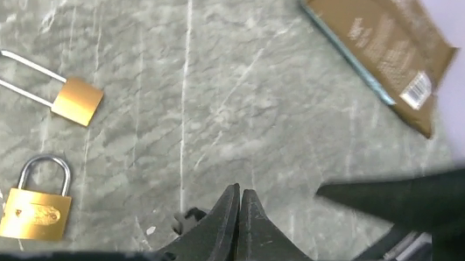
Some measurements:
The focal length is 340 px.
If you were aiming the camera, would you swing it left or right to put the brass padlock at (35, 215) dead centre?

left

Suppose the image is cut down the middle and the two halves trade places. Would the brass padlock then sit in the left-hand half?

no

